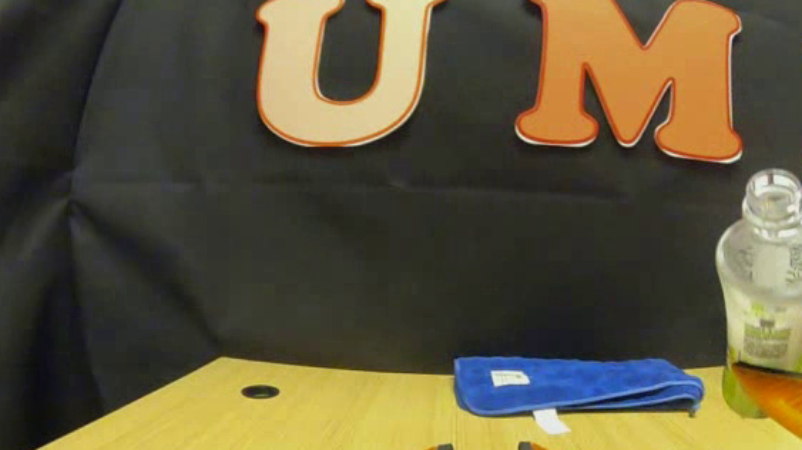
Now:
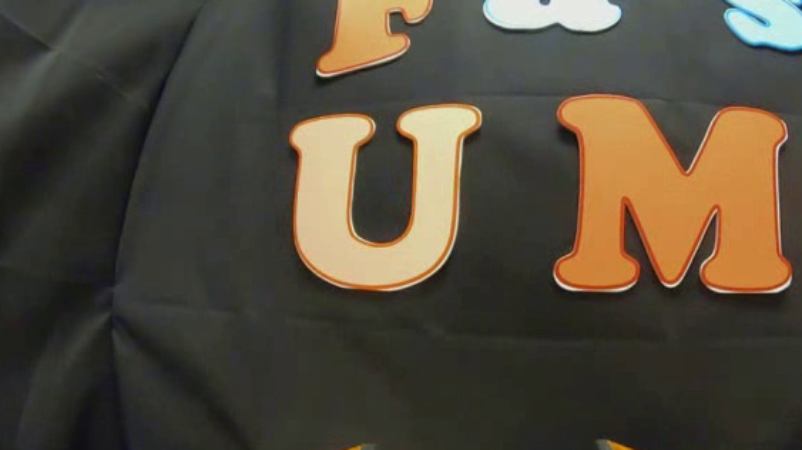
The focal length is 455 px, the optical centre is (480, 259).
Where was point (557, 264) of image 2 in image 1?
[519, 118]
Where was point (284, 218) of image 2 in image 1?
[248, 86]
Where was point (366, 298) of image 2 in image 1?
[329, 156]
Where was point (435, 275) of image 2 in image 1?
[399, 129]
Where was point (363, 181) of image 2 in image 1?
[330, 47]
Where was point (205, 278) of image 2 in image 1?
[167, 152]
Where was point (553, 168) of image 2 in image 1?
[517, 35]
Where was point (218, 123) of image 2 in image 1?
[186, 5]
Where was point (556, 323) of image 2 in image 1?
[516, 176]
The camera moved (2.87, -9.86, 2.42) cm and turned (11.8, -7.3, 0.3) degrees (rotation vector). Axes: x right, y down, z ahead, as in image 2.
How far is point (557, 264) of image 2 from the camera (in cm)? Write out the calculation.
In image 1: (519, 118)
Lens distortion: too large to triangulate
Estimated depth: about 63.1 cm
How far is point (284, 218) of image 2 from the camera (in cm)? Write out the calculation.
In image 1: (248, 86)
Lens distortion: too large to triangulate
Estimated depth: about 68.7 cm
